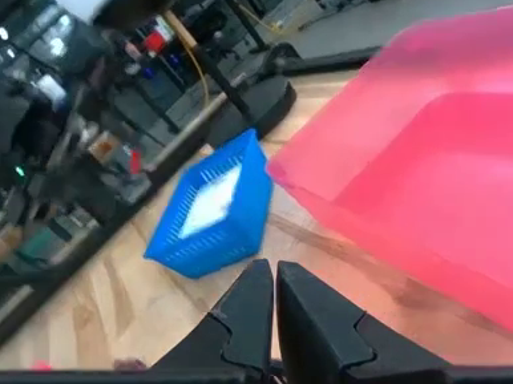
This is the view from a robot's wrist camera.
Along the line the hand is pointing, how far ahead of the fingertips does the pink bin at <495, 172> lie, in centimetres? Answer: 18.4
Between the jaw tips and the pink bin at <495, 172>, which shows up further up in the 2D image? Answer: the pink bin at <495, 172>
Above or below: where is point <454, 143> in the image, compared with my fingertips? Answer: above
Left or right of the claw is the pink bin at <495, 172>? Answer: right
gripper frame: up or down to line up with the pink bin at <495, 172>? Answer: down
